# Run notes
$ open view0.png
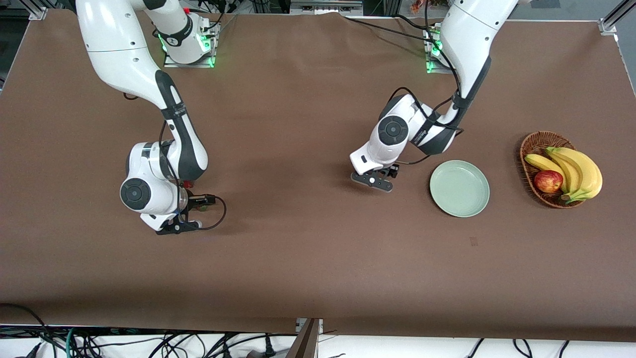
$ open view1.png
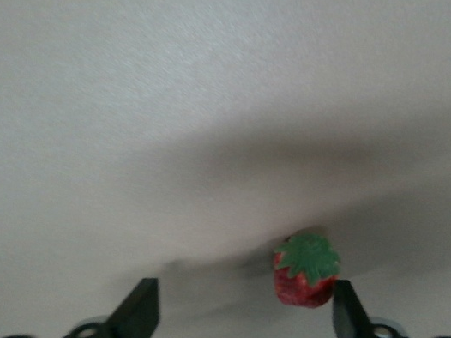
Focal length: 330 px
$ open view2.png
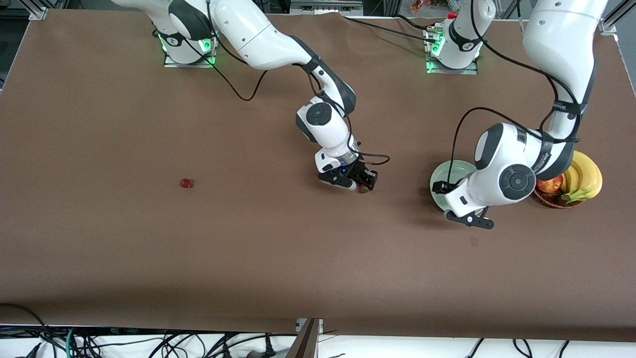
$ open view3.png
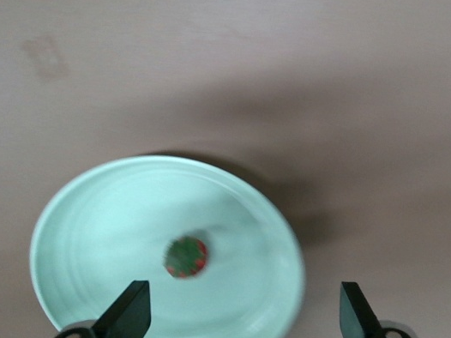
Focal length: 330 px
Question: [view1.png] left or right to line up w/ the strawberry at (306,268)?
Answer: Right, as far as I can tell.

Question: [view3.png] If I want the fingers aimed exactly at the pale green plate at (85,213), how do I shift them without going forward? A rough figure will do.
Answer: You'd go 12 cm left and 2 cm up.

